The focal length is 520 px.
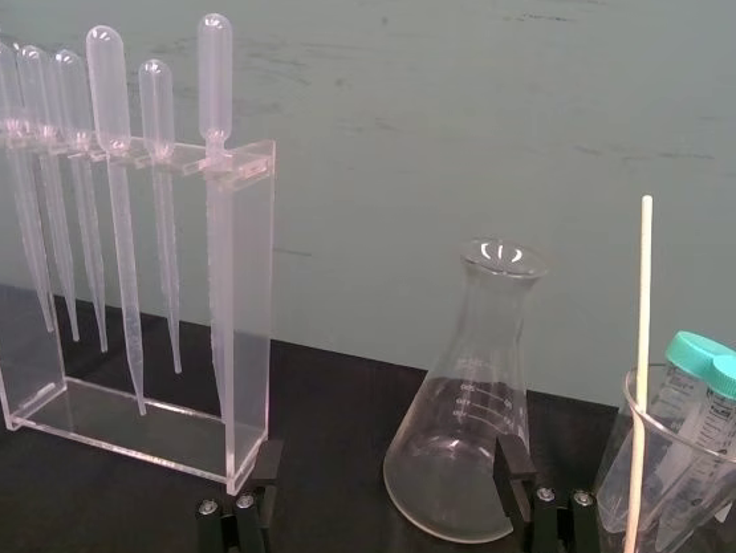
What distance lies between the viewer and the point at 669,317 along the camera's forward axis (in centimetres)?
62.4

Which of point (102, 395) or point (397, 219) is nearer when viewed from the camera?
point (102, 395)

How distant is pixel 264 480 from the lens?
0.15 metres

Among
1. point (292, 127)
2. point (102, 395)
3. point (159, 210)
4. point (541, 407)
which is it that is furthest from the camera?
point (292, 127)

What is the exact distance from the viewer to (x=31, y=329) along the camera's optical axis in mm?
310

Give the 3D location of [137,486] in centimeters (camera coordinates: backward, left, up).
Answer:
(-28.5, 12.7, -11.6)

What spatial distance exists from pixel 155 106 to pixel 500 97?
0.44 meters

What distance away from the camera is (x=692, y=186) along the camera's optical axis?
1.852ft

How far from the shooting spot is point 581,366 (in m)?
0.67

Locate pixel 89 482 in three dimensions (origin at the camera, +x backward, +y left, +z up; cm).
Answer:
(-28.4, 15.4, -11.3)

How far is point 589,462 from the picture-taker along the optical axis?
0.34 meters

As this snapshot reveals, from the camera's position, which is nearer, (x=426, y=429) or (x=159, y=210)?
(x=159, y=210)

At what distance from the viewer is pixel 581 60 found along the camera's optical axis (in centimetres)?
54.3

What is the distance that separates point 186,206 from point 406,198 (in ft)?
0.96

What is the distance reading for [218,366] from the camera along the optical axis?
0.911 feet

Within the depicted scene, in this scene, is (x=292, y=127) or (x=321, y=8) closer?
(x=321, y=8)

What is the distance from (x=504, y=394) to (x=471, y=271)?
2.49 inches

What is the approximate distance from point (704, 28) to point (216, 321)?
1.784 ft

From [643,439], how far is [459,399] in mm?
84

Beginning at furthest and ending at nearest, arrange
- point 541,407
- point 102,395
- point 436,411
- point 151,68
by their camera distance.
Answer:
point 541,407, point 102,395, point 436,411, point 151,68

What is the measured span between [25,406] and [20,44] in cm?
58.4

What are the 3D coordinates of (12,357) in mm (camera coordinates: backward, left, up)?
(-303, 210, -48)

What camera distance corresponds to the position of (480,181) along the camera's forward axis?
612 millimetres
